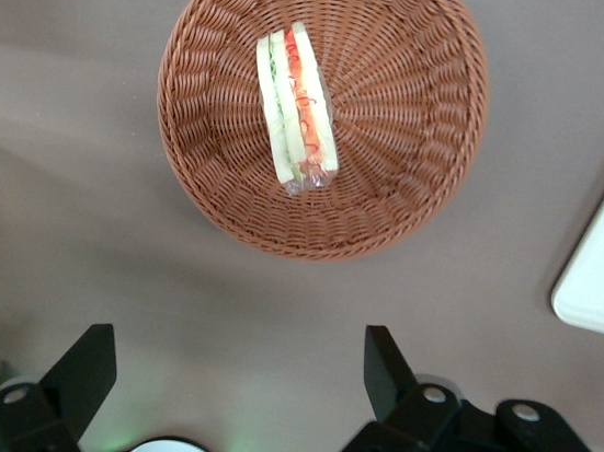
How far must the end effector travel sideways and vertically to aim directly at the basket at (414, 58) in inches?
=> right by 5.7 / up by 5.5
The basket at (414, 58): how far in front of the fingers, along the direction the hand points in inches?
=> 10.2
